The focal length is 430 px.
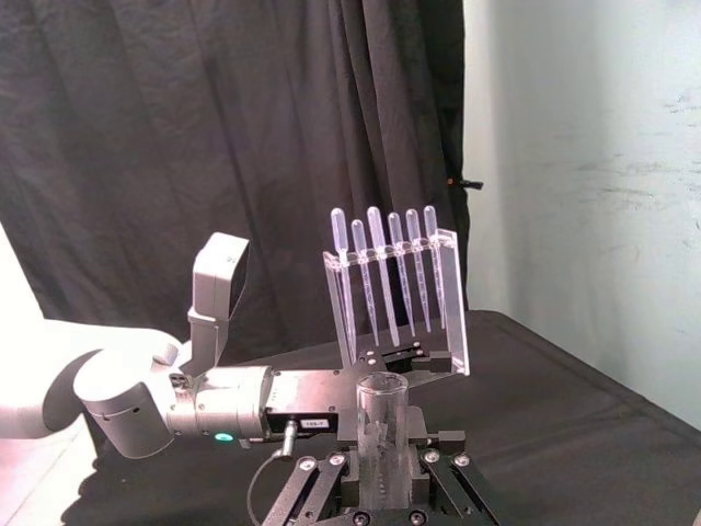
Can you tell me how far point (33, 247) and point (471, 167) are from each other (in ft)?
4.246

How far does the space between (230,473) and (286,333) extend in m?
0.805

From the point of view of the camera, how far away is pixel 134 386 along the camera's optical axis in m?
0.324

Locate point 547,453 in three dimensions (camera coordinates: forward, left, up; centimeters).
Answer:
(41.4, -18.9, -18.1)

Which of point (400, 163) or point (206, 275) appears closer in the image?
point (206, 275)

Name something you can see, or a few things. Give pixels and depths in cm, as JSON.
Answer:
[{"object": "black curtain", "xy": [164, 141], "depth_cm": 111.8}]

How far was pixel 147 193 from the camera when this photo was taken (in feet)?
3.778

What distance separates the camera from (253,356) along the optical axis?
1279mm

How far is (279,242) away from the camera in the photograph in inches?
46.79

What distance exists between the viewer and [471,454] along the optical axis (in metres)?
0.432

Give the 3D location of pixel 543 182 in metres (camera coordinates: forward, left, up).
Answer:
(1.000, -0.447, 0.197)

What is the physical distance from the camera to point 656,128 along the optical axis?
683 millimetres

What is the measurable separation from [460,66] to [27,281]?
1.313 meters

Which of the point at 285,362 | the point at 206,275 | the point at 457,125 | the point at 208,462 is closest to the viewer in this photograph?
the point at 206,275

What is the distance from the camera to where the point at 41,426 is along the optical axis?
13.58 inches

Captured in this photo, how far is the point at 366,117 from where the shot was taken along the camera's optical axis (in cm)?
92.3

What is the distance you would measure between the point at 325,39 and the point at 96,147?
656 millimetres

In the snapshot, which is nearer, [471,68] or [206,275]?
[206,275]
